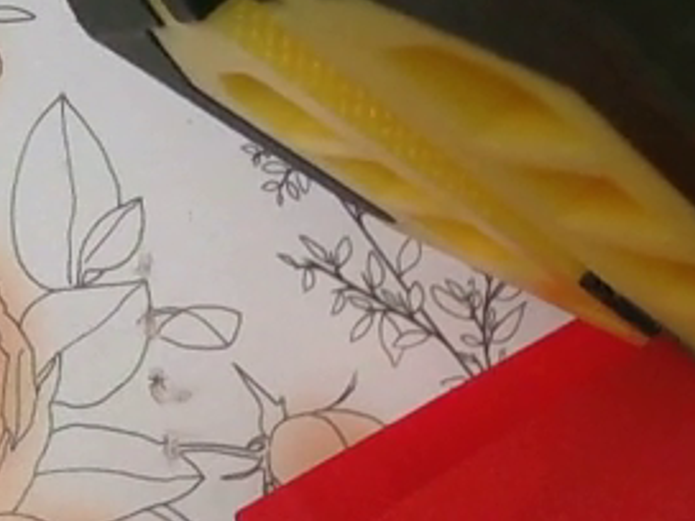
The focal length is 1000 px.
point 95,192 camera depth (inches)	5.1
real distance point 611,397 to point 136,159 (inches)	2.7
point 210,450 to point 433,139 straight line (inches)	2.6
estimated 3D distance, point 42,392 to point 95,192 (inches)	1.0
point 6,317 z-depth (inches)	4.9
point 136,159 depth value (inches)	5.2
nearer the camera, point 433,139 or point 611,397	point 433,139
